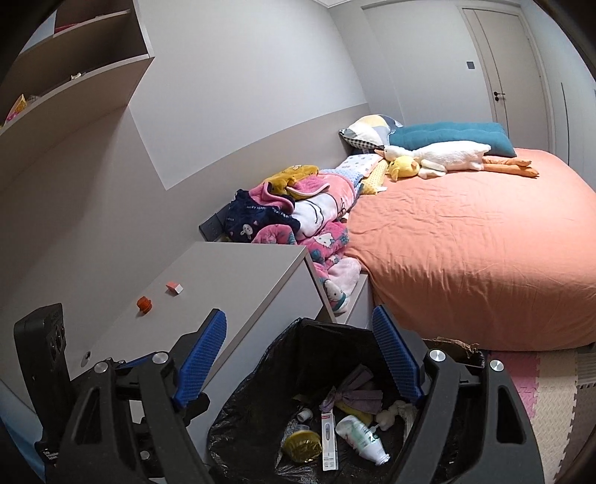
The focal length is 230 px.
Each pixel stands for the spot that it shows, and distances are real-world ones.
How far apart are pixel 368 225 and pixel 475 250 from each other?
486 mm

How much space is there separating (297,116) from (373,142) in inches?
27.05

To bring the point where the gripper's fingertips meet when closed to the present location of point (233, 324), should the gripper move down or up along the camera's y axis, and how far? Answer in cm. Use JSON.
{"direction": "down", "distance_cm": 9.1}

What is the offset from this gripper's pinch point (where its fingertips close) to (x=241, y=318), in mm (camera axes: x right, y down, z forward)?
(-101, 80, 247)

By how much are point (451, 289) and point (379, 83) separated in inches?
101.74

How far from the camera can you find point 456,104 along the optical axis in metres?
1.722

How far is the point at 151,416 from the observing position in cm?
4.4

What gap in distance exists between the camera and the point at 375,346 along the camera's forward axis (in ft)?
1.203

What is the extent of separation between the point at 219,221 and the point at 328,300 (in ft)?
1.728

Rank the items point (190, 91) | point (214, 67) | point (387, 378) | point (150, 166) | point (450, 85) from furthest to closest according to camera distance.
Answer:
point (450, 85)
point (214, 67)
point (190, 91)
point (150, 166)
point (387, 378)

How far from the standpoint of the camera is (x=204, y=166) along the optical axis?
2.597 ft

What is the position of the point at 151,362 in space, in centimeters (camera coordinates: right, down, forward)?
(-5.7, 4.3, 6.7)

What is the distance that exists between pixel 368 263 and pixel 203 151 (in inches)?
30.26

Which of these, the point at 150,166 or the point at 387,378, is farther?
the point at 150,166

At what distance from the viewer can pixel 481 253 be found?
2.035 ft

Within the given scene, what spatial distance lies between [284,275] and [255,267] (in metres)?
0.086

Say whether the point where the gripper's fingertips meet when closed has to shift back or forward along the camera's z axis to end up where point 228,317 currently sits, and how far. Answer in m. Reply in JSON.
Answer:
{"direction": "forward", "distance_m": 0.258}

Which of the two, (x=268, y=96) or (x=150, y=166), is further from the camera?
(x=268, y=96)

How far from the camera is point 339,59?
1.746 m

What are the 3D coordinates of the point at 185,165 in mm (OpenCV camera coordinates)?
(-419, -313, 726)

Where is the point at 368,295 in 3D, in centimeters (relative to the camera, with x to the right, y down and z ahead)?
(26.5, 17.3, 84.1)

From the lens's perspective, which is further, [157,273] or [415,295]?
[415,295]

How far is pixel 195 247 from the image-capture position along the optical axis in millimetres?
740

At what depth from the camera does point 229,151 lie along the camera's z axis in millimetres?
880

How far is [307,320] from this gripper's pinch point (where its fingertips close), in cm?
32.6

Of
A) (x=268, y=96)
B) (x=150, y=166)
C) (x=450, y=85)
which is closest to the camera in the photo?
(x=150, y=166)

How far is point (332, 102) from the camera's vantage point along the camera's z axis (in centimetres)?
159.2
